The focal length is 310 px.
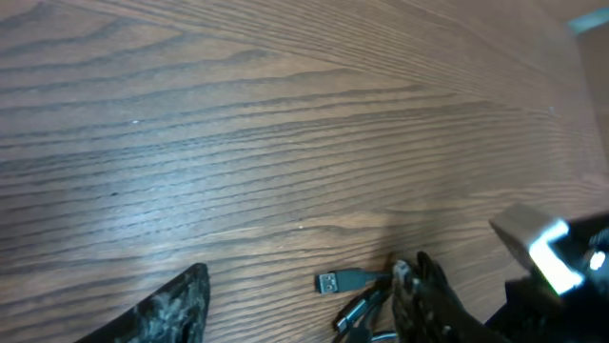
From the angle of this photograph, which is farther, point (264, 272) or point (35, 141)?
point (264, 272)

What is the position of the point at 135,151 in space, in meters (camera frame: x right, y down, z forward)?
(-0.086, -0.010, 0.156)

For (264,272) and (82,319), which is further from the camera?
(264,272)

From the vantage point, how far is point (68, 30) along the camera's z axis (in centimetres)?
14.8

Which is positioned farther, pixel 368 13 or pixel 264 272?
pixel 368 13

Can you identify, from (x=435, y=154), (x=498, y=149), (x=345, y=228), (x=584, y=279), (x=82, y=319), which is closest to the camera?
(x=82, y=319)

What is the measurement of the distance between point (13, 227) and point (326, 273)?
166 mm

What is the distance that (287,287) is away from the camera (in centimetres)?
19.4

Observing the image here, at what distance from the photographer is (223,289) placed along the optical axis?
17.0 cm

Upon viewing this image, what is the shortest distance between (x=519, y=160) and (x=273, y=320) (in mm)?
427

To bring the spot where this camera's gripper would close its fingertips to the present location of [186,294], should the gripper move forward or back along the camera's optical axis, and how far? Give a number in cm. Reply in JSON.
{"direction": "back", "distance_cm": 1.9}

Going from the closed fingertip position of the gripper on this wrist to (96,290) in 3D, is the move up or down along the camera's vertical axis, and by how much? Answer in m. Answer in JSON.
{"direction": "down", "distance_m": 0.019}

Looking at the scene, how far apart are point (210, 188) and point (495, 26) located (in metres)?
0.52

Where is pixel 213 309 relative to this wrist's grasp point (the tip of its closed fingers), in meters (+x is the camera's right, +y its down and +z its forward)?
(-0.048, 0.040, 0.070)

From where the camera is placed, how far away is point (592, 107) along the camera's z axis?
2.485 feet

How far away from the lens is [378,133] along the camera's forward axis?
0.27m

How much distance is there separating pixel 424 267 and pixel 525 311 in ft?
0.24

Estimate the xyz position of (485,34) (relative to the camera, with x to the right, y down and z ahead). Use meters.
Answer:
(0.263, -0.200, 0.446)

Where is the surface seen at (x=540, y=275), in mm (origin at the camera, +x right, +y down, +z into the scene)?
(134, 59, 175)

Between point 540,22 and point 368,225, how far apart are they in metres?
0.67

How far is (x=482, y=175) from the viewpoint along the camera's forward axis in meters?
0.37

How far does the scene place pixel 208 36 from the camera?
190 mm

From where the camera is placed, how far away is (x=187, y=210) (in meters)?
0.17

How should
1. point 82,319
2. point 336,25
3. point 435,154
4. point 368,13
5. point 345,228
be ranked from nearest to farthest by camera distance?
point 82,319 < point 345,228 < point 336,25 < point 368,13 < point 435,154

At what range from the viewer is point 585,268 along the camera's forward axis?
15.9cm

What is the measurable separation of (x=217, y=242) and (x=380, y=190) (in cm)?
14.3

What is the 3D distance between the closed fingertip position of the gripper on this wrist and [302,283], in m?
0.11
